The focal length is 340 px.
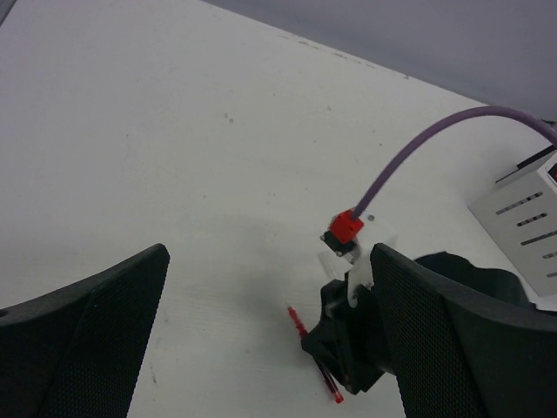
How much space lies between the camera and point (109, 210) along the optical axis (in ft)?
1.25

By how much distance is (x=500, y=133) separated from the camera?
0.74 m

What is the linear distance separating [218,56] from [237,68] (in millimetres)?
35

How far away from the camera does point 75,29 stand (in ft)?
1.52

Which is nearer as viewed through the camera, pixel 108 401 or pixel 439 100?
pixel 108 401

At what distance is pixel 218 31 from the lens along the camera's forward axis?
56.2 cm

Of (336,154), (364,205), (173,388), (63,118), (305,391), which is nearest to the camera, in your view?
(364,205)

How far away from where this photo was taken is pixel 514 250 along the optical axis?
56.5 centimetres

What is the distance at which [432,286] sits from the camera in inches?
3.79

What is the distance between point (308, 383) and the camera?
378 millimetres

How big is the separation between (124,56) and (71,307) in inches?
19.40

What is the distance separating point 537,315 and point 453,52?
2.554ft

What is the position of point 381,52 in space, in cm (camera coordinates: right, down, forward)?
(20.4, -33.1, 70.2)

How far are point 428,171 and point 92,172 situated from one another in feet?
1.72

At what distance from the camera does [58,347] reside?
78 mm

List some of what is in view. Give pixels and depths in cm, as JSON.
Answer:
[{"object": "red pen", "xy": [300, 324], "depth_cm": 39.9}]

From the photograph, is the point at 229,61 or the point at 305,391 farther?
the point at 229,61

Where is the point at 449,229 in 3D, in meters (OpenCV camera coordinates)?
(0.274, 0.029, 0.559)
